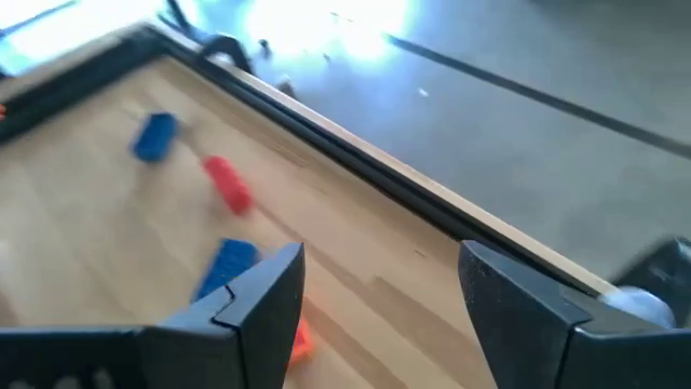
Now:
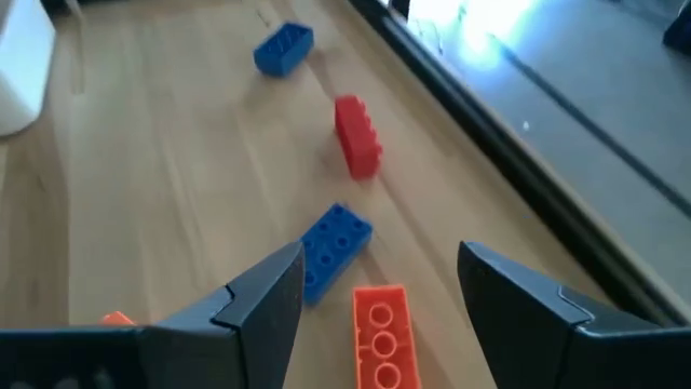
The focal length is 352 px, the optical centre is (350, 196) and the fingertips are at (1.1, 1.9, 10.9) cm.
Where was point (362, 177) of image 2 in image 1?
[241, 212]
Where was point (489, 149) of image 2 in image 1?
[334, 154]
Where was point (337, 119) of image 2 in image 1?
[213, 176]
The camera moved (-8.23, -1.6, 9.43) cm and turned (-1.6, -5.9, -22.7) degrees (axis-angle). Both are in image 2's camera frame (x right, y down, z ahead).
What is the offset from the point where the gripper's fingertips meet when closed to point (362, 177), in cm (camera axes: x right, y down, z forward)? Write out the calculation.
Same point in image 1: (241, 212)
Lens distortion: small
Corrected for the turn = (241, 212) rotated by (1.6, 5.9, 22.7) degrees = (283, 167)
Shift in x = 283 - 362 = -79 px
Pixels from centre = 283 - 350 = -67 px
Depth = (focal length * move right - pixels from centre * move ahead) / shift = (352 * (-8.23) - (-67) * 9.43) / (-79) = (-2896.96 - (-631.81)) / (-79) = -2265.15 / (-79) = 28.7 cm
Right of the camera = (x - centre x) * depth / focal length = (362 - 350) * 28.7 / 352 = 1.0 cm
Down from the camera = (y - centre y) * depth / focal length = (177 - 196) * 28.7 / 352 = -1.5 cm
Offset = (right, down, depth) - fingertips = (1.0, -1.5, 28.7) - (1.1, 1.9, 10.9) = (-0.1, -3.4, 17.8) cm
Would closing now pinch that exact spot? no
